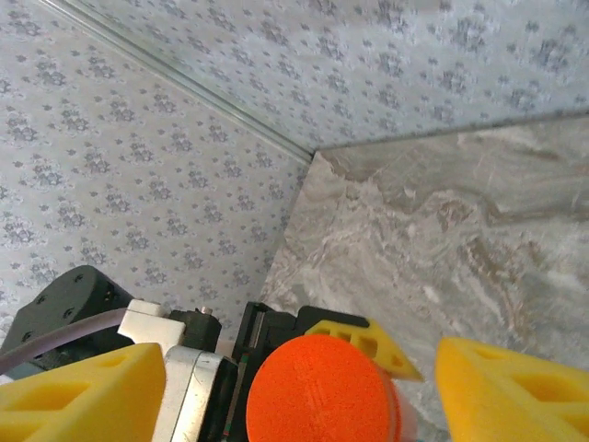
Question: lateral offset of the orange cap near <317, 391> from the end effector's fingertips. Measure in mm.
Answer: right: 7 mm

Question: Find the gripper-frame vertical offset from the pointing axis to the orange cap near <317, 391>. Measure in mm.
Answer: down: 32 mm

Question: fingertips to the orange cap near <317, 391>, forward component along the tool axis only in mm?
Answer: 16 mm

